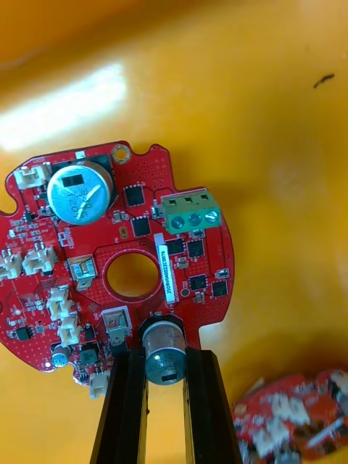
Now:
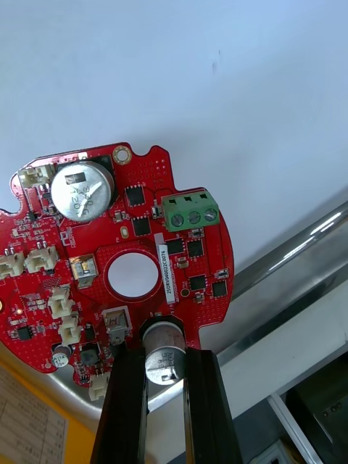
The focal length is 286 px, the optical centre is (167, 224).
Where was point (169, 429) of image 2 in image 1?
out of view
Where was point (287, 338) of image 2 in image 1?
out of view
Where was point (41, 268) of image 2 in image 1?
moved
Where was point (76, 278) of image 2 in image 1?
moved
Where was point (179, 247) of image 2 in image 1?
moved
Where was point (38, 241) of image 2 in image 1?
moved
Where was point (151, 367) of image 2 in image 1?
moved
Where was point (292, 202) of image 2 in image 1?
out of view
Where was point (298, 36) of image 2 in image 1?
out of view
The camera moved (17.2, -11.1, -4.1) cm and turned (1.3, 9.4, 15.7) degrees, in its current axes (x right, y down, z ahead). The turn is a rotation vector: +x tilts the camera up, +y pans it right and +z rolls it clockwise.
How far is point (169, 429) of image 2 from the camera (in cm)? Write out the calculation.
Match in image 1: out of view, so can't triangulate
Depth by eye ≈ 22.1 cm
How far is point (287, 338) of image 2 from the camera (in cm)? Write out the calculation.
Match in image 1: out of view, so can't triangulate
Depth by eye ≈ 21.7 cm
